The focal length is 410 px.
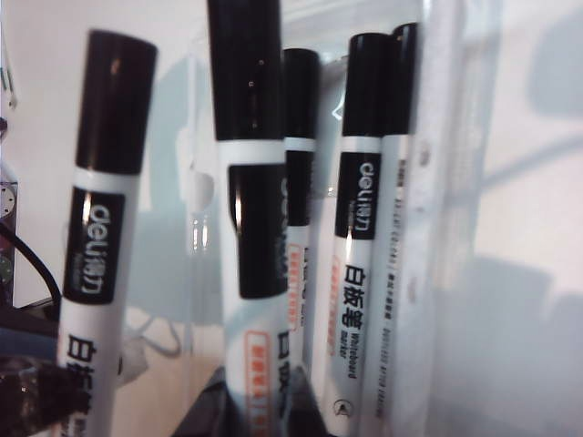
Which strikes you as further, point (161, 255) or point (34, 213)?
point (34, 213)

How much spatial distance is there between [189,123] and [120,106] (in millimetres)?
134

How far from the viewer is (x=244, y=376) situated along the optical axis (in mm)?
90

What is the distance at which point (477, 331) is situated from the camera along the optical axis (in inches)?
5.05

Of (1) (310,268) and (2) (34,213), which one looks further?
(2) (34,213)

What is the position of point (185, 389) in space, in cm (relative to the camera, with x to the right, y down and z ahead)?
(-6.4, 9.9, 23.8)

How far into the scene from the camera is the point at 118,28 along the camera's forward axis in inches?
10.68

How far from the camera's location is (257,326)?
89 millimetres

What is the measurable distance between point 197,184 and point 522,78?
158 mm

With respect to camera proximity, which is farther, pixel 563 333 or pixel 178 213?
pixel 178 213

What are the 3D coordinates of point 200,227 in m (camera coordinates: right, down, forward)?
(-0.051, 0.005, 0.221)

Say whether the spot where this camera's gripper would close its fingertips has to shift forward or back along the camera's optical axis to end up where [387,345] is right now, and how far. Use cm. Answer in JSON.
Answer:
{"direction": "forward", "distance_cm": 3.2}

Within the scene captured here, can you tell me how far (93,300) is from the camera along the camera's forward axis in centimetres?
10.0

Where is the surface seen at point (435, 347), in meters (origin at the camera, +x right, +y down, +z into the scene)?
(0.046, 0.043, 0.137)

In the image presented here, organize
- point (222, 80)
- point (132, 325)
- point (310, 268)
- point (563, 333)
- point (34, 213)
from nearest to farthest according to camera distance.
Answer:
point (222, 80)
point (563, 333)
point (310, 268)
point (132, 325)
point (34, 213)

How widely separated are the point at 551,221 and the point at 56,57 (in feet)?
1.251

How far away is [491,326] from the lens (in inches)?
4.94

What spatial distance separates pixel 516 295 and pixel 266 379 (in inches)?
3.05

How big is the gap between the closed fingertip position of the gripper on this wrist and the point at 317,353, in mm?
61

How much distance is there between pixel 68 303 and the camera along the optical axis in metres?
0.101

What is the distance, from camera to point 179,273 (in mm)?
237

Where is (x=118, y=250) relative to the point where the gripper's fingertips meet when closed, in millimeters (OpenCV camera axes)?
(-34, -29, 4)

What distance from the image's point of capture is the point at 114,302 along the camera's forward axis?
0.333 feet

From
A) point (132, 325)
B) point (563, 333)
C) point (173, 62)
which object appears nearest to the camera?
point (563, 333)

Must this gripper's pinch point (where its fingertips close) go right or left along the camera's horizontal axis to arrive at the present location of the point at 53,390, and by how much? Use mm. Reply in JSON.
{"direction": "left", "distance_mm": 50}

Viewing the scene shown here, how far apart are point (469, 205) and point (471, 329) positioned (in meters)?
0.039
